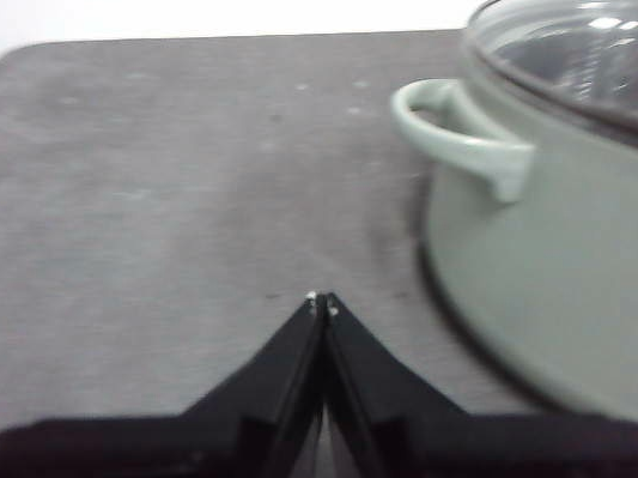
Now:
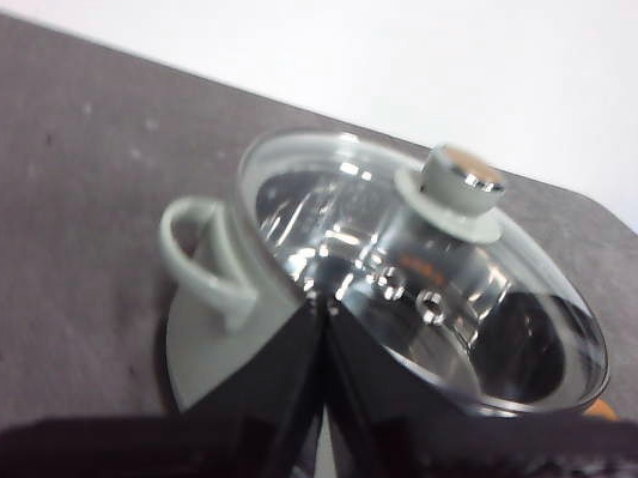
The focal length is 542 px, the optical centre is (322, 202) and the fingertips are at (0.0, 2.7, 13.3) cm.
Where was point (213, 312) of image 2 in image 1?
[477, 178]
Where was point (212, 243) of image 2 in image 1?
[458, 115]
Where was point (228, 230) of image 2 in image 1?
[472, 96]
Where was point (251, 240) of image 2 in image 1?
[507, 86]
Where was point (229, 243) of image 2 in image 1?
[478, 108]
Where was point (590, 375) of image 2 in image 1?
out of view
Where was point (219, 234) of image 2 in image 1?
[463, 102]
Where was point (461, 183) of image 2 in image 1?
out of view
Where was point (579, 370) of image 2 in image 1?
out of view
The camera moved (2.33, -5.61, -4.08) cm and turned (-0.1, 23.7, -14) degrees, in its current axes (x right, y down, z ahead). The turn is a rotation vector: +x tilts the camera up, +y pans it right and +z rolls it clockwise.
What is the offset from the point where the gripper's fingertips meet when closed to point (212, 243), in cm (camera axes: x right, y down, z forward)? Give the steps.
In image 1: (458, 115)
Lens distortion: small
With the camera's turn undone = (458, 115) rotated by (0.1, -23.7, 14) degrees = (249, 124)
Shift in y = 124 - 243 = -119 px
Pixels from centre = 124 - 202 = -78 px
Depth = (focal length × move down - pixels from centre × move ahead) / shift = (542 × (-5.61) - (-78) × (-4.08)) / (-119) = (-3040.62 - 318.24) / (-119) = -3358.86 / (-119) = 28.2 cm
Right of the camera = (x - centre x) × depth / focal length = (212 - 322) × 28.2 / 542 = -5.7 cm
Down from the camera = (y - centre y) × depth / focal length = (243 - 202) × 28.2 / 542 = 2.1 cm
Offset = (right, down, depth) - fingertips = (-5.7, 2.1, 28.2) - (0.0, 2.7, 13.3) = (-5.7, -0.6, 14.9) cm
Would the fingertips close on that exact spot? no
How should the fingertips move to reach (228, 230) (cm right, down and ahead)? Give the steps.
In image 1: (472, 96)
Lens distortion: small
With the camera's turn undone = (472, 96) rotated by (0.1, -23.7, 14) degrees = (266, 110)
Shift in y = 110 - 230 = -120 px
Pixels from centre = 110 - 202 = -92 px
Depth = (focal length × move down - pixels from centre × move ahead) / shift = (542 × (-5.61) - (-92) × (-4.08)) / (-120) = (-3040.62 - 375.36) / (-120) = -3415.98 / (-120) = 28.5 cm
Right of the camera = (x - centre x) × depth / focal length = (228 - 322) × 28.5 / 542 = -4.9 cm
Down from the camera = (y - centre y) × depth / focal length = (230 - 202) × 28.5 / 542 = 1.5 cm
Offset = (right, down, depth) - fingertips = (-4.9, 1.5, 28.5) - (0.0, 2.7, 13.3) = (-4.9, -1.2, 15.2) cm
Would the fingertips close on that exact spot? no
